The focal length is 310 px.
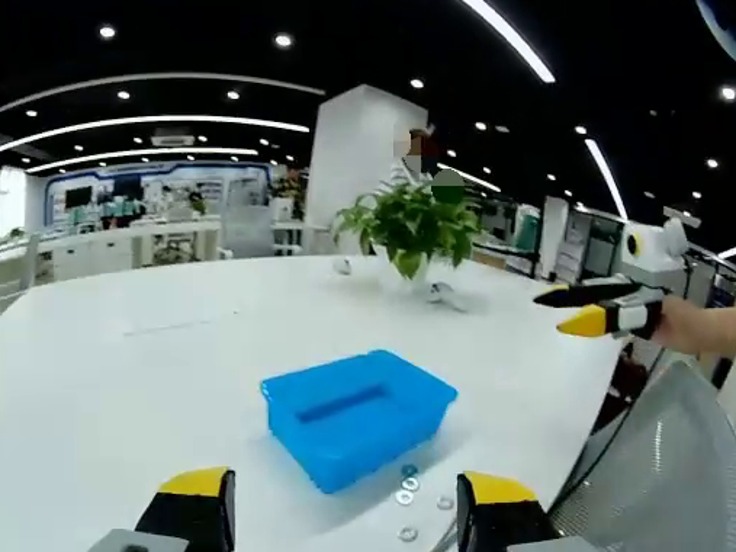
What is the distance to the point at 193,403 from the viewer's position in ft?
0.924

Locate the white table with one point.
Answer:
[87, 385]

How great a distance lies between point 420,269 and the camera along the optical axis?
0.765m

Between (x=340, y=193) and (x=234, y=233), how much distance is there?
4.394 feet

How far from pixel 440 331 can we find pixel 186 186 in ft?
16.143

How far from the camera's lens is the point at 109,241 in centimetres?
174.1

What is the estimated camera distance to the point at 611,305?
0.237 meters

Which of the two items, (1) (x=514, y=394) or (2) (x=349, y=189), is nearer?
(1) (x=514, y=394)

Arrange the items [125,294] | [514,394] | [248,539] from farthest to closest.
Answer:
1. [125,294]
2. [514,394]
3. [248,539]

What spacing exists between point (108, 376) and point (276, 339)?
27.6cm

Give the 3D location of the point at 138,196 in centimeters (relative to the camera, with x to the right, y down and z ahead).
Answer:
(-355.8, -143.4, 375.4)

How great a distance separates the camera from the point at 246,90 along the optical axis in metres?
3.355

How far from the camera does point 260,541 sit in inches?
5.66

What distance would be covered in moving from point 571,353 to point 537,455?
407 millimetres

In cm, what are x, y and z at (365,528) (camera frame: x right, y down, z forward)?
(0.1, 18.5, 17.1)

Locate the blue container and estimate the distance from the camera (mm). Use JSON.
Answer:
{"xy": [360, 410], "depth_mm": 317}

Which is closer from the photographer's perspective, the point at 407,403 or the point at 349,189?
the point at 407,403

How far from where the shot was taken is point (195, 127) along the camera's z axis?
4.082 meters

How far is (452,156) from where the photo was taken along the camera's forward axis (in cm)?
478.4
